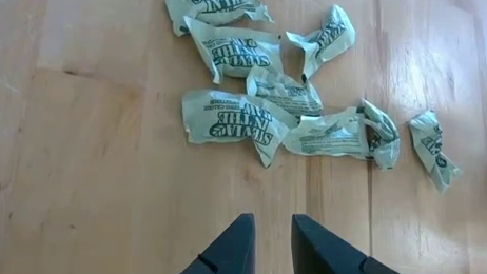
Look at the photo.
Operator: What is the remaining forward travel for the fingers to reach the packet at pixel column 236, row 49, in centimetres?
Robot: Approximately 8.5 centimetres.
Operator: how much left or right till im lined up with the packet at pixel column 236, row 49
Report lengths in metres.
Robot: Probably 0.016 metres to the left.
